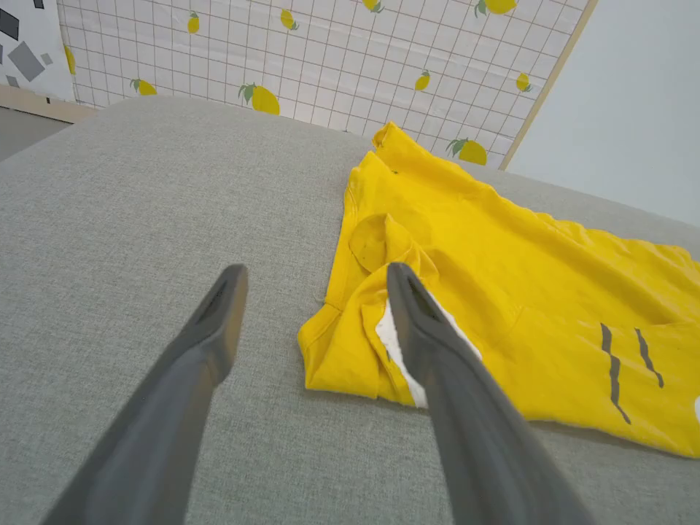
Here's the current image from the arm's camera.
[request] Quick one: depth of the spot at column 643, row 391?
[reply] 24.8 centimetres
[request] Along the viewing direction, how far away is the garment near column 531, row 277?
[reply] 30.5 centimetres
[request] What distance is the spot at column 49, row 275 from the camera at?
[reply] 19.9 centimetres
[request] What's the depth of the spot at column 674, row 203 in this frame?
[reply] 127.6 centimetres
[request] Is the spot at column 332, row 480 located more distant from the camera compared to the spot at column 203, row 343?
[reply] yes
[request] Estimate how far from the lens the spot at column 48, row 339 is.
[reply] 17.4 centimetres
